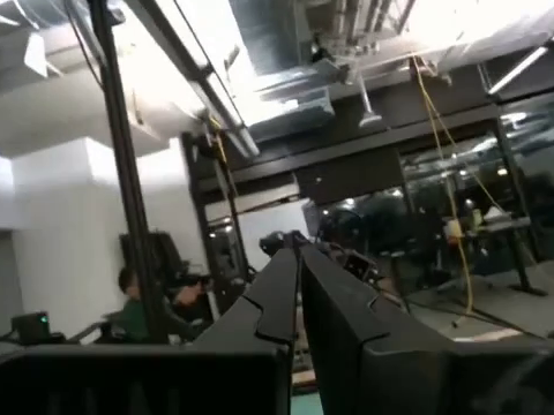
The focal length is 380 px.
- Which object, the spot at pixel x=62, y=125 or the spot at pixel x=282, y=168, has more distance to the camera?
[A] the spot at pixel x=282, y=168
[B] the spot at pixel x=62, y=125
- A
- Is the spot at pixel x=335, y=131 nearer the camera than the spot at pixel x=92, y=265, or is it the reverse?
[A] the spot at pixel x=92, y=265
[B] the spot at pixel x=335, y=131
- A
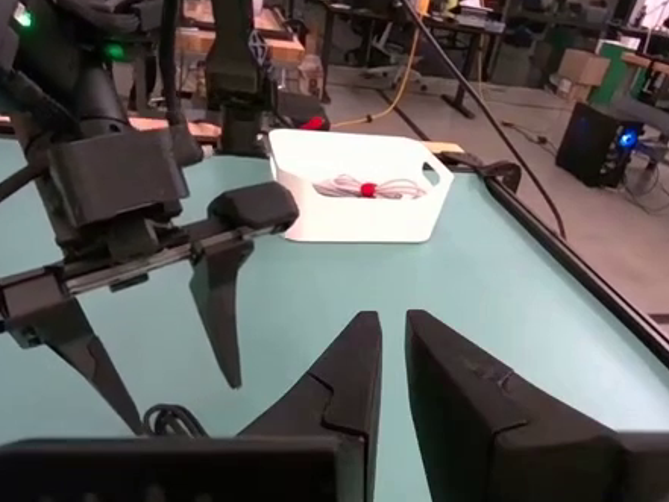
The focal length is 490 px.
- Which object, the spot at pixel x=599, y=5 or the spot at pixel x=5, y=38, has more distance to the camera?
[A] the spot at pixel x=599, y=5
[B] the spot at pixel x=5, y=38
- A
- Is the spot at pixel x=495, y=166 nearer the camera than the spot at pixel x=373, y=93, or is it the reverse?
[A] the spot at pixel x=373, y=93
[B] the spot at pixel x=495, y=166
- B
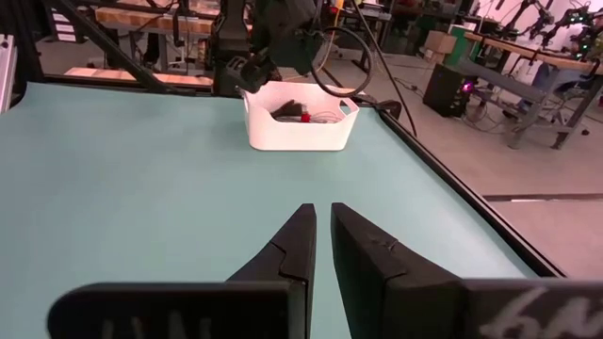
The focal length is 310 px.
- Which object, the spot at pixel x=471, y=137 or the spot at pixel x=151, y=96, has more distance to the camera?
[A] the spot at pixel x=151, y=96
[B] the spot at pixel x=471, y=137
- B
- Is the spot at pixel x=405, y=166 nearer the camera than the spot at pixel x=575, y=143, or is it the reverse?
[A] the spot at pixel x=405, y=166
[B] the spot at pixel x=575, y=143
- A
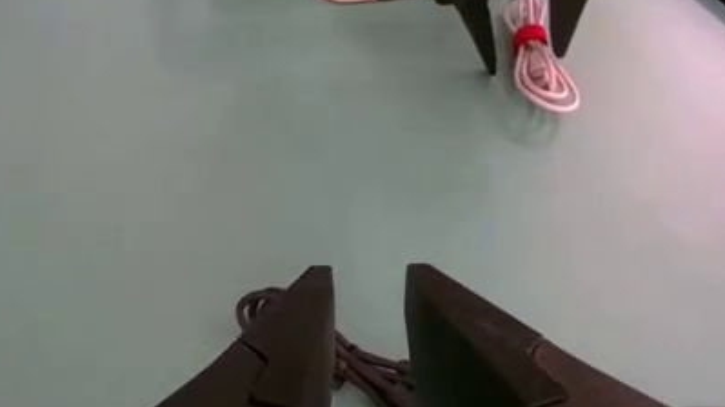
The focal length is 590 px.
- Which object, the spot at pixel x=148, y=338 or the spot at pixel x=475, y=128, has more distance to the camera?
[A] the spot at pixel x=148, y=338
[B] the spot at pixel x=475, y=128
- B
